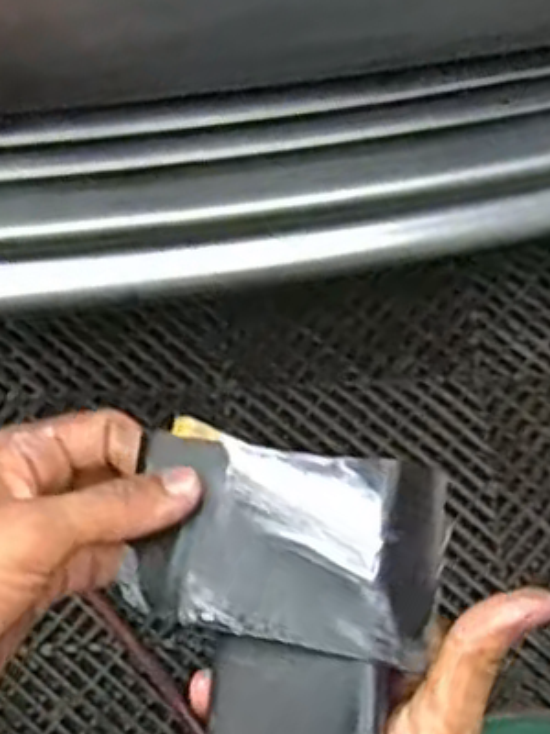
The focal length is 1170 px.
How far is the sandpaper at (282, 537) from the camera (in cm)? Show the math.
Opposite edges: (126, 556), (435, 610)
Actual span ≈ 11.2 cm
Span in pixels = √((435 - 126)² + (610 - 556)²) = 314 px
Depth = focal length × actual span / span in pixels = 1170 × 11.2 / 314 = 41.7 cm
